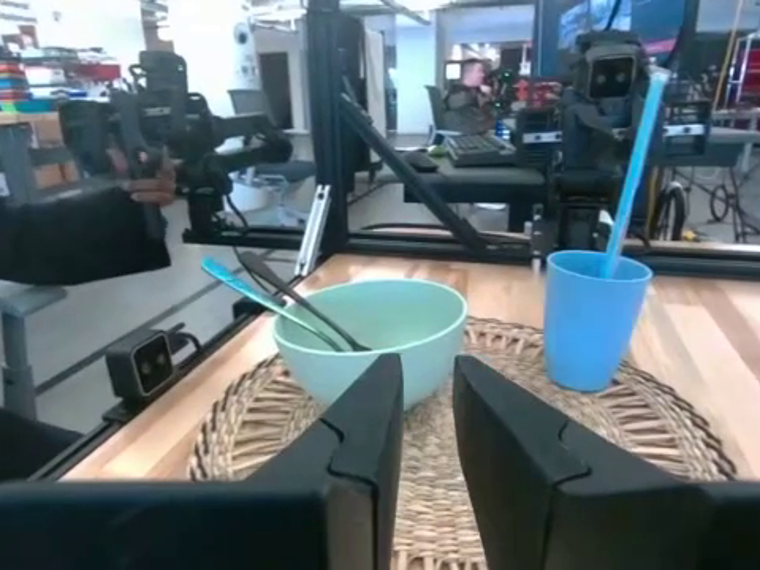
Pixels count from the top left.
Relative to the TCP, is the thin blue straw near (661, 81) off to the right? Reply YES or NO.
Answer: YES
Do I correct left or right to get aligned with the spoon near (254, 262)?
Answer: Should be left.
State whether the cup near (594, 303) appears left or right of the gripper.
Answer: It's right for the cup near (594, 303).
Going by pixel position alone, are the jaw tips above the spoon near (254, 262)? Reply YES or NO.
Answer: NO.
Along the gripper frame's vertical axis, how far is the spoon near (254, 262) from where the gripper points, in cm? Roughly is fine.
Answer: It's 9 cm down.
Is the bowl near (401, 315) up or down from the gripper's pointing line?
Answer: The gripper should go down.
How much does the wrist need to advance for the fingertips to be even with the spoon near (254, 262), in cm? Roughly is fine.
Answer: 35 cm or so.
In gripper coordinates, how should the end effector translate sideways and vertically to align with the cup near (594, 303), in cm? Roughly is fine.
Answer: It's 15 cm right and 9 cm down in the gripper's frame.
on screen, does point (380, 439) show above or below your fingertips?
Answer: In the image, point (380, 439) is below the fingertips.
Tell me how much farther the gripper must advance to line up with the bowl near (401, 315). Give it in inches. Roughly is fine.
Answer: It's 13 in.
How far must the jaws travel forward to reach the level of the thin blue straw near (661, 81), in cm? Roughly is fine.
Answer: It's 33 cm.
